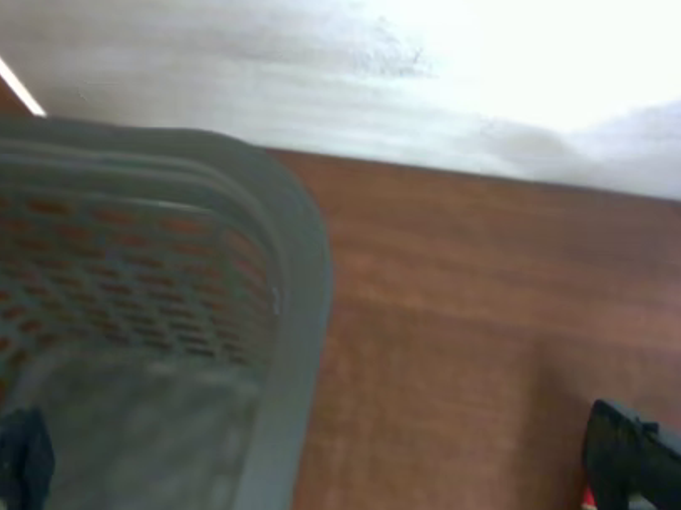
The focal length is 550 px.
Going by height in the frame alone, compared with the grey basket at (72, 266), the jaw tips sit lower.
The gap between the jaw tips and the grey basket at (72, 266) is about 10.9 inches.
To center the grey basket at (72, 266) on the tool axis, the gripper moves 5.9 inches to the left and 3.4 inches down.
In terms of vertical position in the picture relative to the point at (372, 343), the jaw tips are further down.
